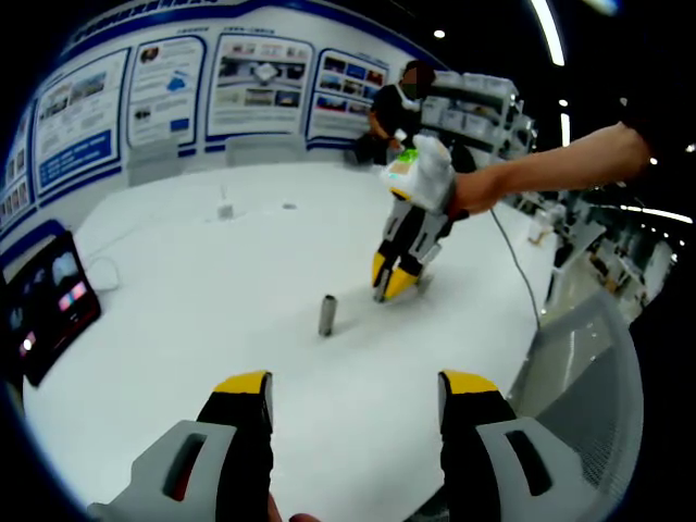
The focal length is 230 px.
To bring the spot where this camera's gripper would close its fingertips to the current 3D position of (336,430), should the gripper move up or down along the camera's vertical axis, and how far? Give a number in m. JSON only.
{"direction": "down", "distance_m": 0.091}

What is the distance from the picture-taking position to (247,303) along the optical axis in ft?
0.92

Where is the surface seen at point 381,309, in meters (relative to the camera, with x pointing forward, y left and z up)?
(0.317, -0.041, -0.060)

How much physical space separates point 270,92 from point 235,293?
2155 millimetres

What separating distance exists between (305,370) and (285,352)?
0.03 metres

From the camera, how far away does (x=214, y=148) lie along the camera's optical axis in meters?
1.60

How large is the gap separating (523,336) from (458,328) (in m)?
0.14

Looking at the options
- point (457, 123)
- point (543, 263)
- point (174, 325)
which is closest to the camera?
point (174, 325)

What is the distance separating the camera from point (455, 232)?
0.63m

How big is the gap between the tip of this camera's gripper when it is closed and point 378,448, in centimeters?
11.7

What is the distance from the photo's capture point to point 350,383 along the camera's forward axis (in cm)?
21.7

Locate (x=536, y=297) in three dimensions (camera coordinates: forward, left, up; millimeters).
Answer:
(414, -438, -73)

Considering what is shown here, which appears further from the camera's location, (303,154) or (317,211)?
(303,154)

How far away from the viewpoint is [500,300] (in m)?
0.38

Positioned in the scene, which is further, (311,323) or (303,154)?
(303,154)

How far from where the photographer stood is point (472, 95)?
69.88 inches

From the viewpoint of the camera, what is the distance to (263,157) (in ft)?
3.23

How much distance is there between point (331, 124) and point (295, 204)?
6.835 ft

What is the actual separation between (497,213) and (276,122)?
2.01m

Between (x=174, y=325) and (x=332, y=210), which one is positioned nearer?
(x=174, y=325)

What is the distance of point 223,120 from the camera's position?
58.60 inches

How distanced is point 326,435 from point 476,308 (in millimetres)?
310

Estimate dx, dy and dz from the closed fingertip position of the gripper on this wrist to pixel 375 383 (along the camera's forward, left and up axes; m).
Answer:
(0.105, -0.022, -0.065)

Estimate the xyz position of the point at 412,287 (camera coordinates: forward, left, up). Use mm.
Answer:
(370, -101, -35)

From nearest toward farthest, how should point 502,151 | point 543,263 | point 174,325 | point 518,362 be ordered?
point 174,325 → point 518,362 → point 543,263 → point 502,151

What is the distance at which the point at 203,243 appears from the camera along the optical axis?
374 mm

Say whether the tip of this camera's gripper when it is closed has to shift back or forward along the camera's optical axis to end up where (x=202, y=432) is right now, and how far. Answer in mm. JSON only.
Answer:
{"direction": "back", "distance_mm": 69}
